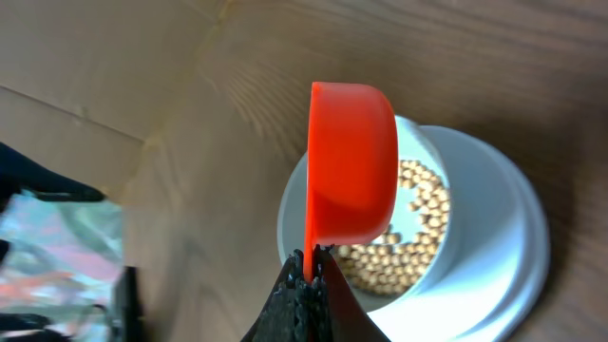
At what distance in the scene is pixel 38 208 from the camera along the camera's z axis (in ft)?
2.792

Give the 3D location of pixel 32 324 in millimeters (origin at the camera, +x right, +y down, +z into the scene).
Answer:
(-164, 95, 187)

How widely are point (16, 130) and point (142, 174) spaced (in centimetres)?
29.5

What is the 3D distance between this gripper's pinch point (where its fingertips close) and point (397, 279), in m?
0.113

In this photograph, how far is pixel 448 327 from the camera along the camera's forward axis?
0.165 metres

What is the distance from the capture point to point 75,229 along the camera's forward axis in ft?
3.018

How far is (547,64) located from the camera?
0.209m

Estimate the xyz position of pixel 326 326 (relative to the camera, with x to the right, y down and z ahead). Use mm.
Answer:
(5, 31, 61)

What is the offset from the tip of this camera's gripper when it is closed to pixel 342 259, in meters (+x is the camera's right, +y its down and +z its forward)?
(0.029, 0.028, 0.120)

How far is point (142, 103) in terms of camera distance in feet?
2.705

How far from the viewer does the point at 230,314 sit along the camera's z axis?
35.9 centimetres

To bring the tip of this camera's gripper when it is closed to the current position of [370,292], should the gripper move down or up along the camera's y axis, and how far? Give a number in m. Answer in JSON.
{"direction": "down", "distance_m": 0.043}

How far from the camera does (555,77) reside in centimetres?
20.3

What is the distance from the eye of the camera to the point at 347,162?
9.4 cm

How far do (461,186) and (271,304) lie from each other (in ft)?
0.503

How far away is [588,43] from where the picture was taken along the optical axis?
19.7 centimetres

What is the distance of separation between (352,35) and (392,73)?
101 millimetres

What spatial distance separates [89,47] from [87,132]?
217 mm

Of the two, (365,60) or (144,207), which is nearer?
(365,60)

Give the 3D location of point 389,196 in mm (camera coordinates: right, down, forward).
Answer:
(28, 8, 96)

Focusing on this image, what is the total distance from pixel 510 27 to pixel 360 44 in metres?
0.159

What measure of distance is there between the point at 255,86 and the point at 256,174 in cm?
17.7

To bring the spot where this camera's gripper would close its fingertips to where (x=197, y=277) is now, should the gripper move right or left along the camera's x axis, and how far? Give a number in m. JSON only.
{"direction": "left", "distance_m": 0.149}

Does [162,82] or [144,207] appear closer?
[144,207]

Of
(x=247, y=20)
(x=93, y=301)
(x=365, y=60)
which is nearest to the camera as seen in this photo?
(x=365, y=60)

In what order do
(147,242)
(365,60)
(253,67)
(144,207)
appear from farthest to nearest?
(144,207)
(147,242)
(253,67)
(365,60)

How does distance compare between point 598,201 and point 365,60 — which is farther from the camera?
point 365,60
